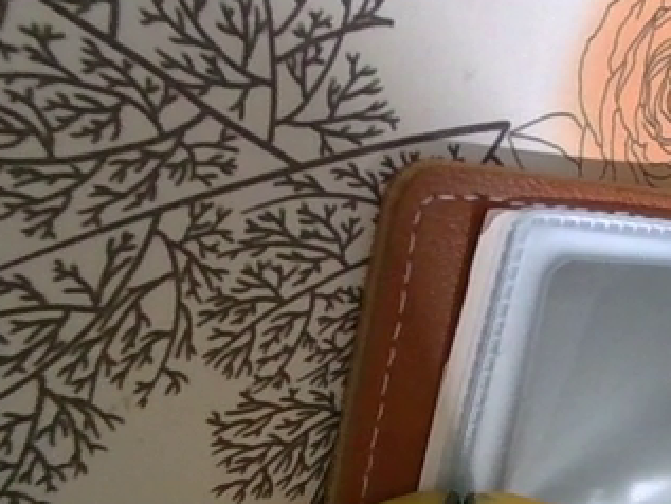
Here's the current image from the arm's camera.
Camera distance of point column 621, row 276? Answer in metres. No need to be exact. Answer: 0.09m.
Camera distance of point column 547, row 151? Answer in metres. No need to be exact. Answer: 0.09m.
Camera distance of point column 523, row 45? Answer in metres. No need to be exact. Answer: 0.08m.
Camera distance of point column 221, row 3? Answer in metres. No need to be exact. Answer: 0.07m.
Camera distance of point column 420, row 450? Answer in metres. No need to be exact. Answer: 0.09m.
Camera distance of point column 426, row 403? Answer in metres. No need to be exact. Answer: 0.09m.
